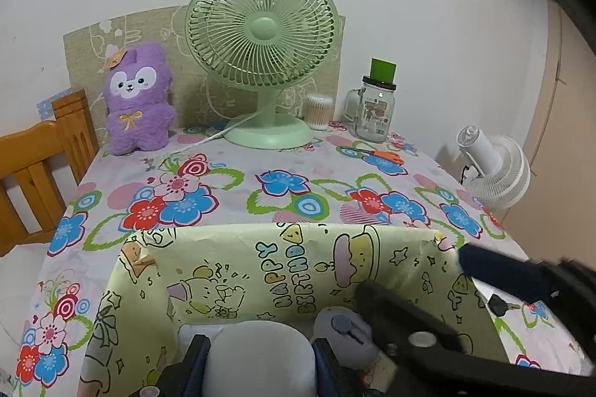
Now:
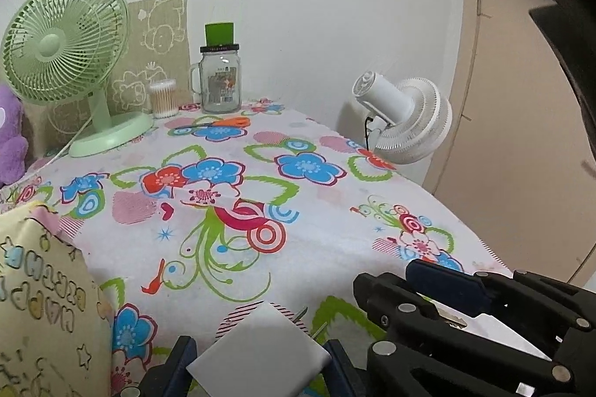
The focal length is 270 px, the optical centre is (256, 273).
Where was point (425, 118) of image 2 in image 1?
[510, 177]
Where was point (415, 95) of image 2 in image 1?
[503, 153]
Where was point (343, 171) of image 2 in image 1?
[480, 227]
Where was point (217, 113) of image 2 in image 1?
[367, 140]
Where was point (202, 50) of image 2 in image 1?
[365, 80]
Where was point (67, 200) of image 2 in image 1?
[273, 193]
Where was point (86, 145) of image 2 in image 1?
[255, 138]
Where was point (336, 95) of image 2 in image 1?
[439, 137]
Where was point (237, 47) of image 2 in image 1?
[394, 87]
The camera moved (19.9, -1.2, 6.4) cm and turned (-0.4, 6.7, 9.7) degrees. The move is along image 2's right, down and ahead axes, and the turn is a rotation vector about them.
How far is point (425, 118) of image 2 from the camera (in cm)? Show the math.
Match in image 1: (510, 177)
Lens distortion: too large to triangulate
Depth by eye ≈ 49.1 cm
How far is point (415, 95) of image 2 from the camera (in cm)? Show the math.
Match in image 1: (503, 153)
Lens distortion: too large to triangulate
Depth by eye ≈ 51.4 cm
